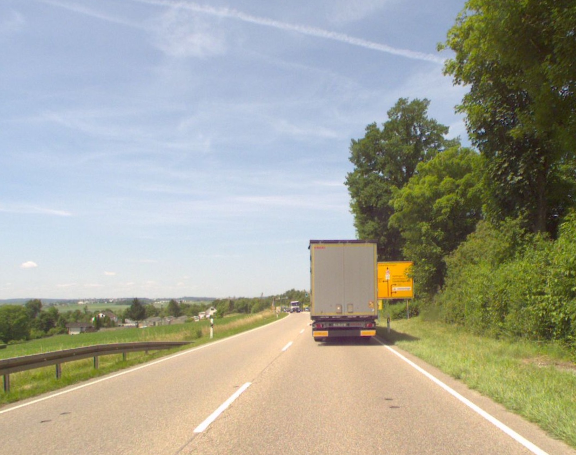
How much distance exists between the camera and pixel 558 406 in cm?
663

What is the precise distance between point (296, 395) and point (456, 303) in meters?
20.0

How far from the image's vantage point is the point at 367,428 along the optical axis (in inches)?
243

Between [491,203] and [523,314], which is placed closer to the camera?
[523,314]

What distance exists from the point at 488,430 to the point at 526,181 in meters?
16.3

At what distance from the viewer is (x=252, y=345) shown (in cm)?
2133

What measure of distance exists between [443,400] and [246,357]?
29.7 ft

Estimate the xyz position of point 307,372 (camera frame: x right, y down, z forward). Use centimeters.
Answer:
(47, 332, 1186)

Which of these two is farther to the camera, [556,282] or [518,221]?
[518,221]

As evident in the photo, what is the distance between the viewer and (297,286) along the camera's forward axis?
62.7ft

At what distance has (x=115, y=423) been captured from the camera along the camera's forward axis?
718 cm

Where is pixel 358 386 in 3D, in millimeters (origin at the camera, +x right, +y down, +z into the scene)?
(1342, 2956, 9486)

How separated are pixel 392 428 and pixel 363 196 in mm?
42190

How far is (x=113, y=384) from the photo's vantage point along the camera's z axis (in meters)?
11.6

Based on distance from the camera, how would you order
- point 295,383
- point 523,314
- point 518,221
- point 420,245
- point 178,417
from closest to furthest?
point 178,417 < point 295,383 < point 523,314 < point 518,221 < point 420,245

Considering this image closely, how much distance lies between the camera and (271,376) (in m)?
11.1

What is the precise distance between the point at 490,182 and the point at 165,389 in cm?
1686

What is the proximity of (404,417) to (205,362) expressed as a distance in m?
9.72

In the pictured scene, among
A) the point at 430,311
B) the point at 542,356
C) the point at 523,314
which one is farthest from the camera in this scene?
the point at 430,311

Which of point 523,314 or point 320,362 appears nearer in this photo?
point 320,362

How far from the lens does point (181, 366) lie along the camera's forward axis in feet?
47.8

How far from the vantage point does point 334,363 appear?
44.0 feet

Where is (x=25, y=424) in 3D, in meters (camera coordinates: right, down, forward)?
(-3.82, 2.86, 7.66)
